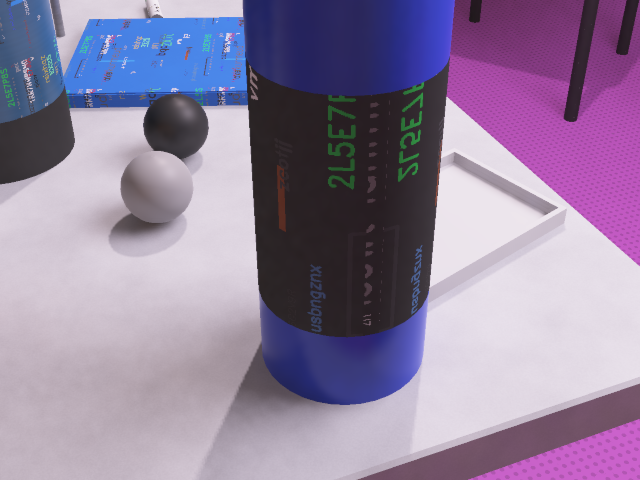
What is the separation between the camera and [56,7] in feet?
2.284

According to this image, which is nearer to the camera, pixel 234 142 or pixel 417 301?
pixel 417 301

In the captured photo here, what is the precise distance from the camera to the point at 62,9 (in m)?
0.756

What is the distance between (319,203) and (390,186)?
0.027 metres

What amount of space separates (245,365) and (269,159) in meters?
0.119

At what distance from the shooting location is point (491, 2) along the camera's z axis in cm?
241.3

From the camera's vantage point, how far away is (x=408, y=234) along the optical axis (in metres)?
0.350

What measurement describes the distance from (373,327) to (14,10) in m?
0.275

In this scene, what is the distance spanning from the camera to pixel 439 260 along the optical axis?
0.472 m

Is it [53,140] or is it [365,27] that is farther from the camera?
[53,140]

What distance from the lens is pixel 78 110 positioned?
2.010 feet

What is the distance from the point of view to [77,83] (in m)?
0.622

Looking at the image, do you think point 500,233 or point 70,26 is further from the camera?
point 70,26

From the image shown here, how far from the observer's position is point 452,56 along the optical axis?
2.143 metres

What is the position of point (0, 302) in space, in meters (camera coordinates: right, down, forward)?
(-0.160, 0.031, 0.450)

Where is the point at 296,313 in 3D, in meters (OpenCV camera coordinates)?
(-0.010, 0.030, 0.370)

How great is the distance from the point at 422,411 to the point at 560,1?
2231mm

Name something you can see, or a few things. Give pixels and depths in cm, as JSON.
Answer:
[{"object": "ball", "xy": [156, 187], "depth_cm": 47.9}]
